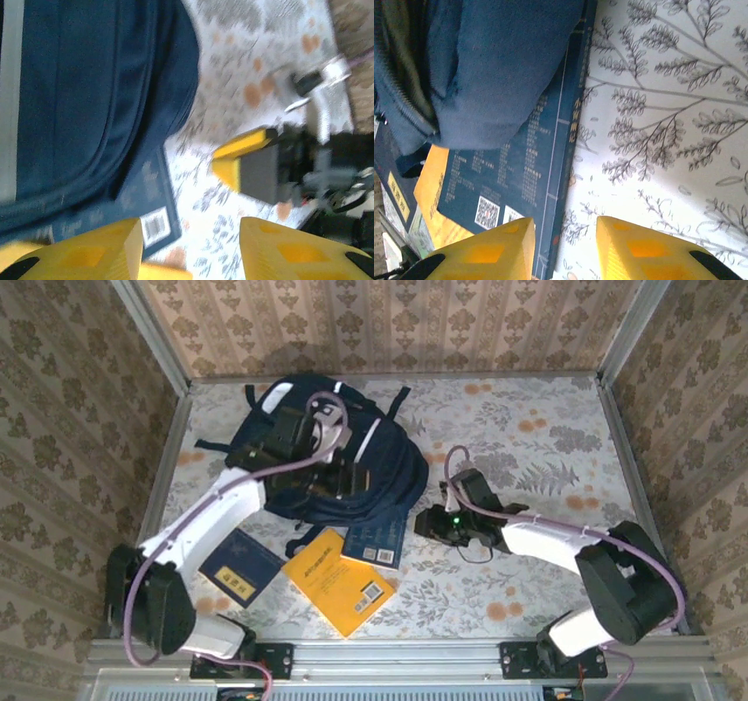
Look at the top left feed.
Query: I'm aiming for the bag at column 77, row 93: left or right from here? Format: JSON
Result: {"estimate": "left"}
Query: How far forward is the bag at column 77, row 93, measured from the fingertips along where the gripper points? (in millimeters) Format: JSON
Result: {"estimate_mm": 79}
